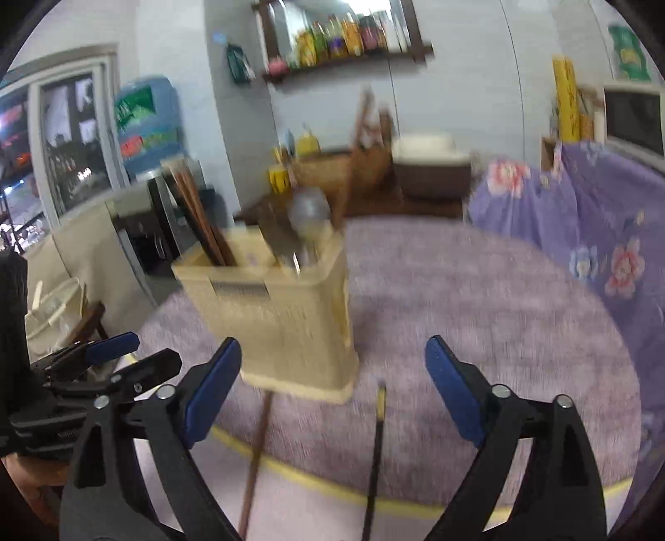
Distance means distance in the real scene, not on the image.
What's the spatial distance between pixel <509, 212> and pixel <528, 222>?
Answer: 0.067 m.
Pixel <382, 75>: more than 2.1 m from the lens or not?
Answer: No.
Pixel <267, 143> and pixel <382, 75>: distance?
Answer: 0.618 m.
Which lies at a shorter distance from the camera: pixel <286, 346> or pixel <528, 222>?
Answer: Pixel <286, 346>.
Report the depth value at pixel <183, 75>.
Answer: 0.677 m.
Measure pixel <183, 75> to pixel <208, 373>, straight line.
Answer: 1.165 m.
